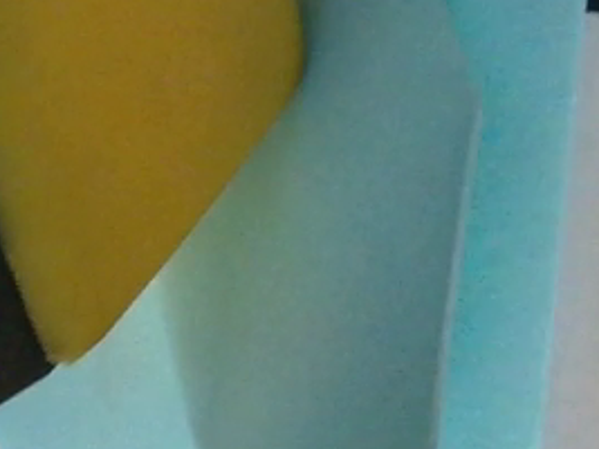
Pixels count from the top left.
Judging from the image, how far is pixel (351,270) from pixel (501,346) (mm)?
17

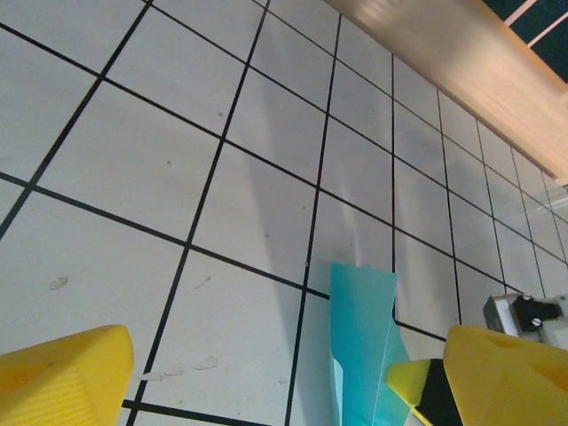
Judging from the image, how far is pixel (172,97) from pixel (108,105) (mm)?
51

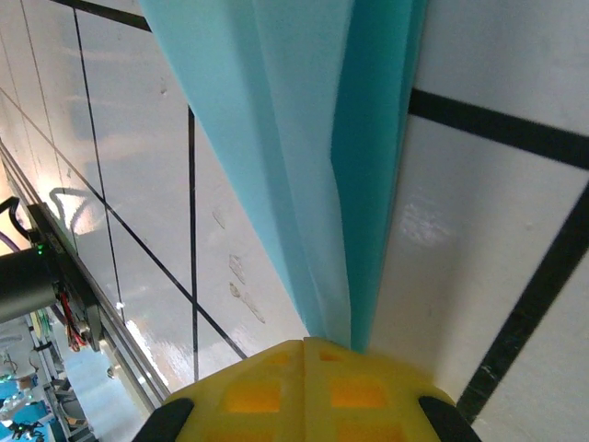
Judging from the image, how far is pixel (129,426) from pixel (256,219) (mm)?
382

